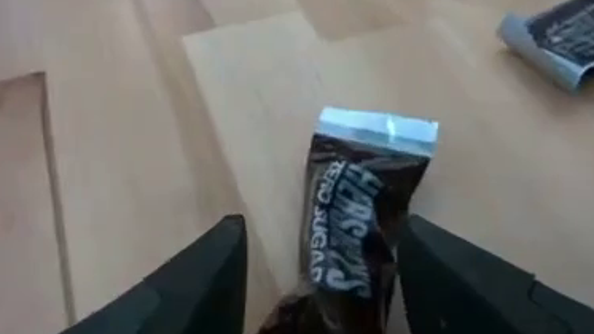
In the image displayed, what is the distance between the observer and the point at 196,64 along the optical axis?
0.160m

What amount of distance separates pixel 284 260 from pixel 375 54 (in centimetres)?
7.7

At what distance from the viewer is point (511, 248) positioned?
0.123 metres

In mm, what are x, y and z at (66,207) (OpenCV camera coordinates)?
(-58, 10, 127)

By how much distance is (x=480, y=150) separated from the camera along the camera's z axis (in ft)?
0.460

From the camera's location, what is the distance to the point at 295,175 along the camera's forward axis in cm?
13.4

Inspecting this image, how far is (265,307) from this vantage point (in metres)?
0.113

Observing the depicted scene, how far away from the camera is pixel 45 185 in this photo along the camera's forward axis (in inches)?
5.14

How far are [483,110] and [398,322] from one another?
7.0cm

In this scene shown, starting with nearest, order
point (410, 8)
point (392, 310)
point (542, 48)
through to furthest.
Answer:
point (392, 310) → point (542, 48) → point (410, 8)

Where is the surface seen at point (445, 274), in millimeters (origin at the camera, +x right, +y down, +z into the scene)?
(23, 17, 83)

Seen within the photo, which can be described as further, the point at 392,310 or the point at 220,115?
the point at 220,115

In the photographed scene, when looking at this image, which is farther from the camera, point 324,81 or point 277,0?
point 277,0

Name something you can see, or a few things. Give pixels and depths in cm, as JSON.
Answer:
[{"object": "dark-wrapped chocolate bar", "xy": [351, 234], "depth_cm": 11.0}]

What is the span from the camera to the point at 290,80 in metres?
0.156

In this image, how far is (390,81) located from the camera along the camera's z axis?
156mm

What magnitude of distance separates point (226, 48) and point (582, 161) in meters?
0.108

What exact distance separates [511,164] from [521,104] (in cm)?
2.4
